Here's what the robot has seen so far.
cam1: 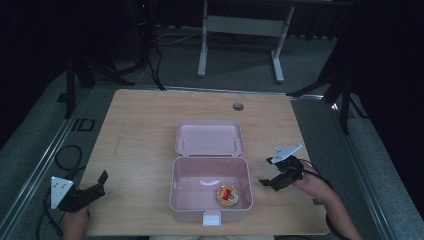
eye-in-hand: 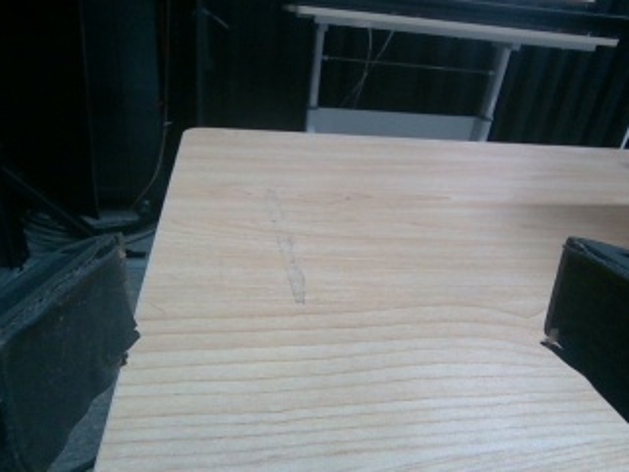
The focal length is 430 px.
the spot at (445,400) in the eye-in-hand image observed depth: 0.175m.
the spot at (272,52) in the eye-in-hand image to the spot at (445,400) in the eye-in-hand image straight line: 1.087m.
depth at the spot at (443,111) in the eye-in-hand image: 1.281m.
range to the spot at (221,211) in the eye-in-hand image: 0.297m.
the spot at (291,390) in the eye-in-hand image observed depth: 0.170m.
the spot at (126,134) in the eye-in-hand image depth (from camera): 1.106m.
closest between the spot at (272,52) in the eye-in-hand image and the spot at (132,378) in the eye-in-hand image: The spot at (132,378) in the eye-in-hand image.
